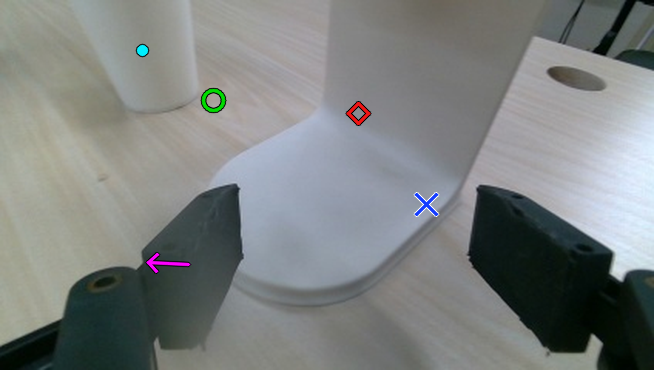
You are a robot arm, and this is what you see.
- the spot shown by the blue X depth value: 17.1 centimetres
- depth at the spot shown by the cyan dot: 20.8 centimetres
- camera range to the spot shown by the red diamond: 19.9 centimetres
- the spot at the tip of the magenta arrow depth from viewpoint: 6.3 centimetres
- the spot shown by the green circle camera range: 25.1 centimetres
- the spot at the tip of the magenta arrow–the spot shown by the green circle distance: 21.0 centimetres
